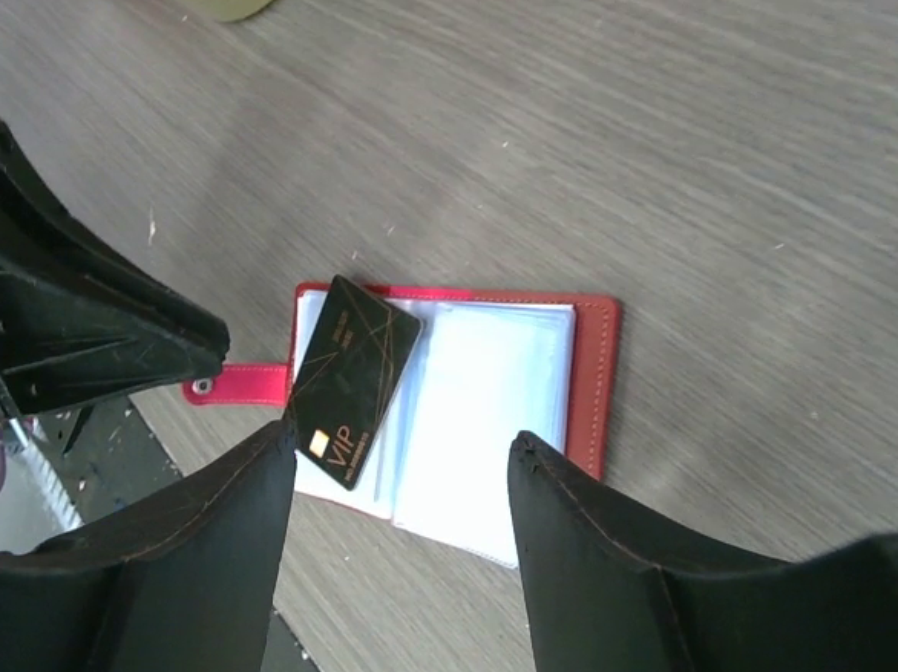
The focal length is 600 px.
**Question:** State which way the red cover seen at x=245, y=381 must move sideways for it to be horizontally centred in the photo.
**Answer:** right

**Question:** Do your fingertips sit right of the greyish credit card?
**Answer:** yes

